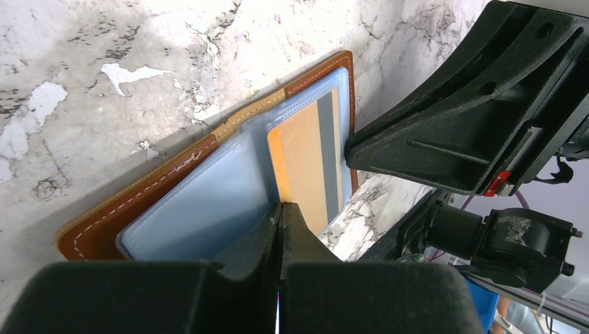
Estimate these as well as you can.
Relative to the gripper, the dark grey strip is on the right.
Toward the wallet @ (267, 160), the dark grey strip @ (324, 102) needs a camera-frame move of 2.7cm to the left, 3.0cm down and 1.9cm back.
